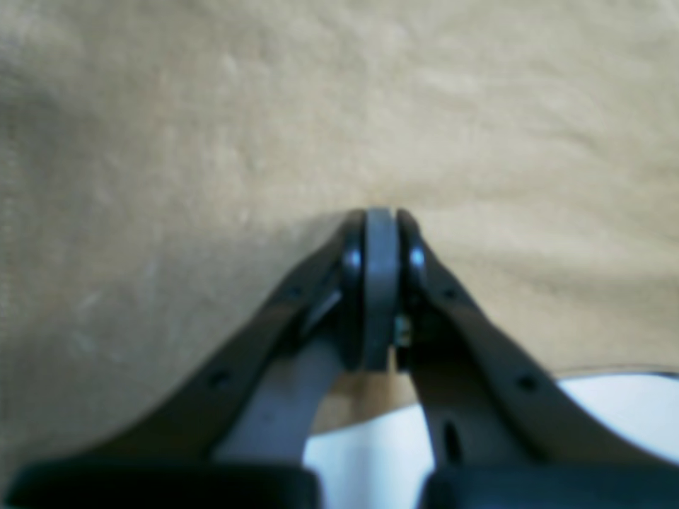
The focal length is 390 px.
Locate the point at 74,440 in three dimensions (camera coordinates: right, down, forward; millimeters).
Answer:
(-75, 53, 115)

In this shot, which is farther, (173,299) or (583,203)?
(583,203)

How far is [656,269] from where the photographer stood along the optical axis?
0.559ft

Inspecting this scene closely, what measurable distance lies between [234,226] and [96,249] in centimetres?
4.1

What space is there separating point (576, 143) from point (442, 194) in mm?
75

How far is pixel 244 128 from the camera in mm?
133

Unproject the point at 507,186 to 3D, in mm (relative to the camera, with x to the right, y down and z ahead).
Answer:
(71, -29, 157)

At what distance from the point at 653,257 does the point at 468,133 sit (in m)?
0.111

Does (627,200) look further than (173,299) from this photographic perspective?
Yes

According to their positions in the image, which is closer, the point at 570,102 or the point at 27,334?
the point at 27,334

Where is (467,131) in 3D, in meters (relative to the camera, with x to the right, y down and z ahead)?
(0.052, -0.050, 0.152)

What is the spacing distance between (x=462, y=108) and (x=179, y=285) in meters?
0.124

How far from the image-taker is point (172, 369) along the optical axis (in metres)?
0.119

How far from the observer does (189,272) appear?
0.122m

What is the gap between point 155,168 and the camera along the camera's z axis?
127mm

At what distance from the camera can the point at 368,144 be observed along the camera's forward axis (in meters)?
0.143

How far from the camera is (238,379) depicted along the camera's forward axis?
0.063m

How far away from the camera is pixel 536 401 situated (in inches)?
2.24

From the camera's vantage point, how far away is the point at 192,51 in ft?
0.420

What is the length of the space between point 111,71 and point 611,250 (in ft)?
0.669

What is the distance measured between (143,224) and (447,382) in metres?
0.102
